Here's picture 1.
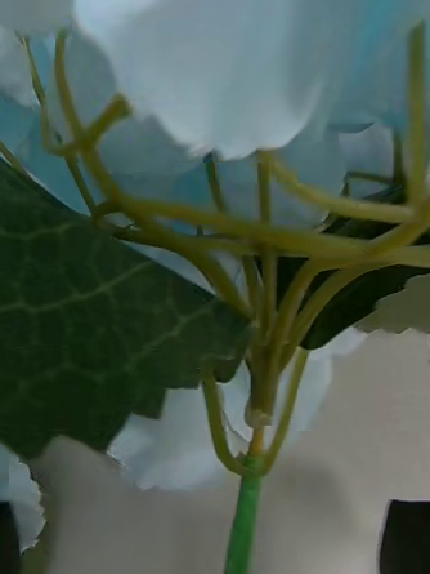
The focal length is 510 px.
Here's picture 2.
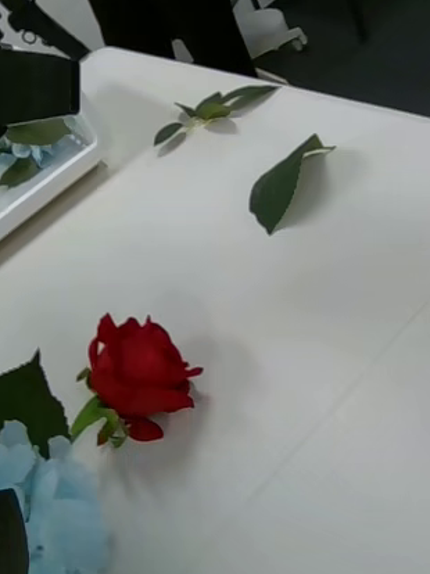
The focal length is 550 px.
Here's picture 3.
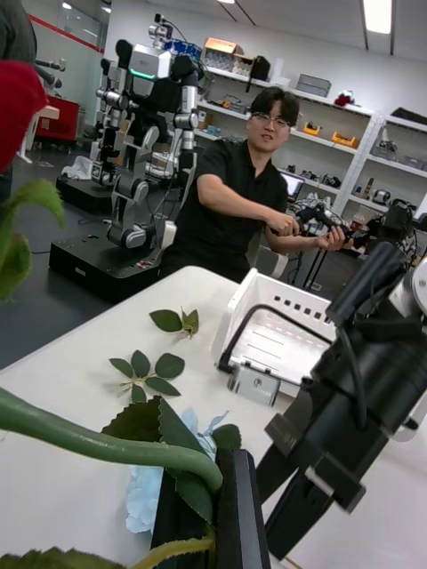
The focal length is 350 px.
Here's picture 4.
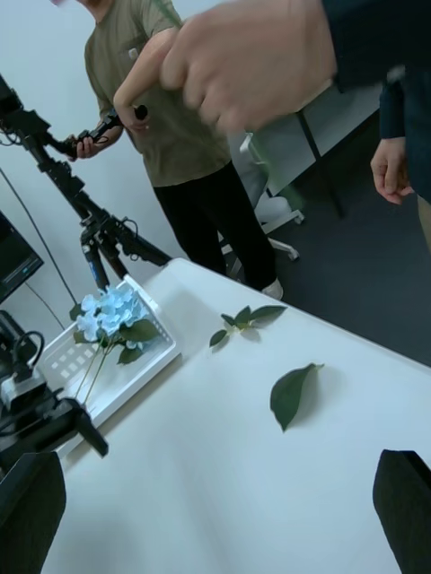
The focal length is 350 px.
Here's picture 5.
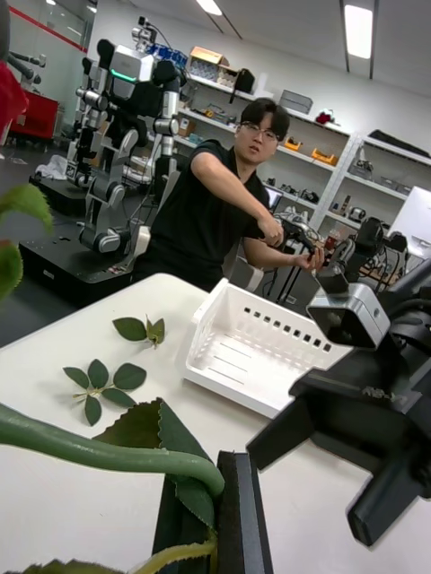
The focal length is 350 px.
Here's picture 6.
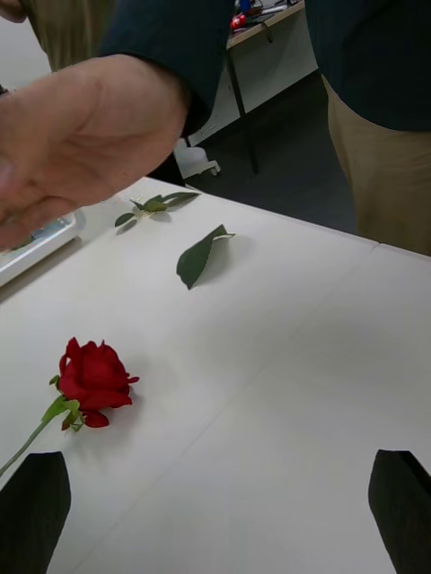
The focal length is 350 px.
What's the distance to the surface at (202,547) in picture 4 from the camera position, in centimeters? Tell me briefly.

That's 42.7 cm.

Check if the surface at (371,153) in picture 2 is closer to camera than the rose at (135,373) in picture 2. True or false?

False

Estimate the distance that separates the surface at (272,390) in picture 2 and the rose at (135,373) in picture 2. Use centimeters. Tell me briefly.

That's roughly 9.2 cm.

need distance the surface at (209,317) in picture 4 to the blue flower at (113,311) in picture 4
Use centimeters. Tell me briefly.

Approximately 20.5 cm.

